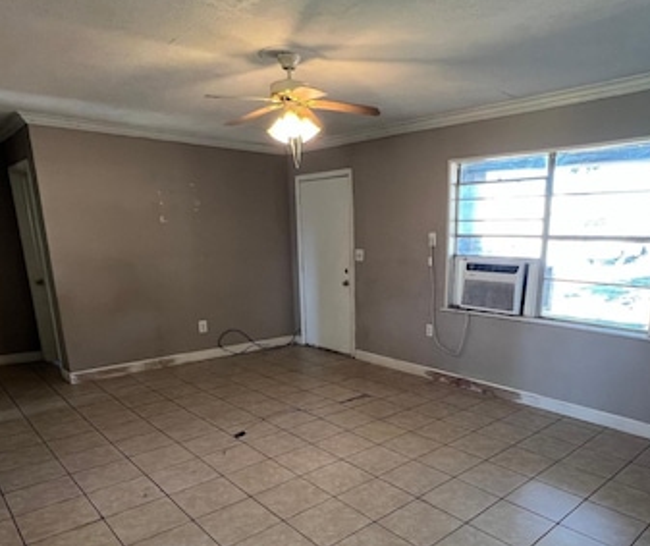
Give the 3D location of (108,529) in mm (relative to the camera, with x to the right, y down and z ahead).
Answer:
(-1082, 1318, 2377)

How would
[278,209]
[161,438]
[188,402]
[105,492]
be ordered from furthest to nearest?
[278,209] > [188,402] > [161,438] > [105,492]

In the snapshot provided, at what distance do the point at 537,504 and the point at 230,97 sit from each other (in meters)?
3.46

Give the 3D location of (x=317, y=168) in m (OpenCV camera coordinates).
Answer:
(-0.03, -1.10, 5.65)

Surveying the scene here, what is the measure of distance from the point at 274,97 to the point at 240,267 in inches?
121

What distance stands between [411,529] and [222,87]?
3072mm

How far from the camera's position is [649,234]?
9.81 feet

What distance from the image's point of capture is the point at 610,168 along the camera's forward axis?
10.6 ft

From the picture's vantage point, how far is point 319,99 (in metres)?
2.88

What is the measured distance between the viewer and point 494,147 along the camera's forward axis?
3.86 metres

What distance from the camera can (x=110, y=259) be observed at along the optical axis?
16.6 feet

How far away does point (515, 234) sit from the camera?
150 inches

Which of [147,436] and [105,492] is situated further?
[147,436]

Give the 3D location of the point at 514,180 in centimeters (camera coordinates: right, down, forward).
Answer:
(154, -71, 381)

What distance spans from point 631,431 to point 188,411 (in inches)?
136

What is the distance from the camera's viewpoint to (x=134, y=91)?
3.78 m

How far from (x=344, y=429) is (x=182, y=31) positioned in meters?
2.59

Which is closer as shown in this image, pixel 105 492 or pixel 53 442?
pixel 105 492

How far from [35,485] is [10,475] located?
250mm

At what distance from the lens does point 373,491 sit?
100 inches

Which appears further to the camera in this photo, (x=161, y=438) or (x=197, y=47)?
(x=161, y=438)

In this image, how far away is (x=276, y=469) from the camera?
9.49 ft

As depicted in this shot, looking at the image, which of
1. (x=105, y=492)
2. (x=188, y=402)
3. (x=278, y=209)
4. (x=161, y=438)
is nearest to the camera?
(x=105, y=492)
